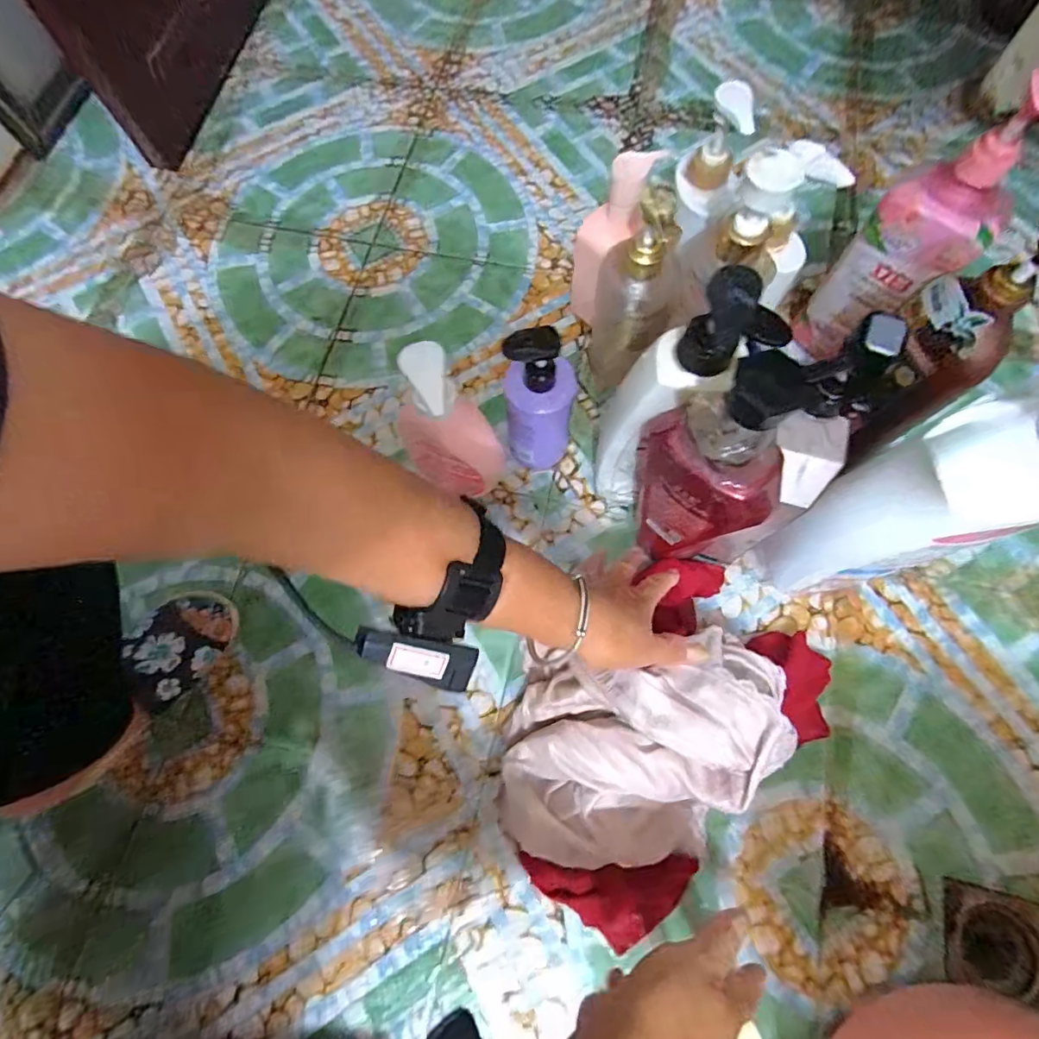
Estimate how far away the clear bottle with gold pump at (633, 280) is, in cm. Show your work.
Endpoints: (649, 186), (618, 384)
True size ≈ 19.0 cm
Size in the image = √((649 − 618)² + (384 − 186)²) = 200 px
Focal length ≈ 500 px
Depth = focal length × true size / size in the image = 500 × 19.0 / 200 = 47.5 cm
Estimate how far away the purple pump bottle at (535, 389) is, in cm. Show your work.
Endpoints: (537, 325), (544, 470)
True size ≈ 13.2 cm
Size in the image = √((544 − 537)² + (470 − 325)²) = 145 px
Depth = focal length × true size / size in the image = 500 × 13.2 / 145 = 45.5 cm
